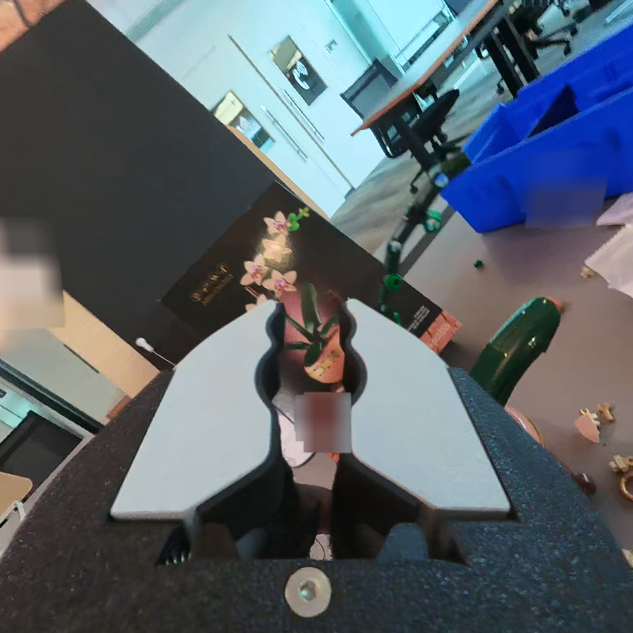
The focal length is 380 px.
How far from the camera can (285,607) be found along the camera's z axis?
4.7 cm

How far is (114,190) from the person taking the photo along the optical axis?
1.508 ft

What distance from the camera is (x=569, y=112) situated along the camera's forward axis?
534mm

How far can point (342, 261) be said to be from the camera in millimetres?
408

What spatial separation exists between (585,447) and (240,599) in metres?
0.29

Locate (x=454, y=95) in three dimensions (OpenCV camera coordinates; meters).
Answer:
(0.972, -1.560, 2.792)

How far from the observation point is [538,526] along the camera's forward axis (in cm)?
6.0

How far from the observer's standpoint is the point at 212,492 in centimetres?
6.5

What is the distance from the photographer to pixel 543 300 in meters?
0.23

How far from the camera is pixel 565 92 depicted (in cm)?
52.5

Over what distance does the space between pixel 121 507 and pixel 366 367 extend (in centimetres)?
5.9

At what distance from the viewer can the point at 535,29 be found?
10.345ft

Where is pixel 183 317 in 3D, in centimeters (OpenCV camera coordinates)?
(-14.2, 0.3, 39.7)

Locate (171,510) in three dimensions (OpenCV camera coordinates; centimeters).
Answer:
(-2.5, 3.3, 6.2)
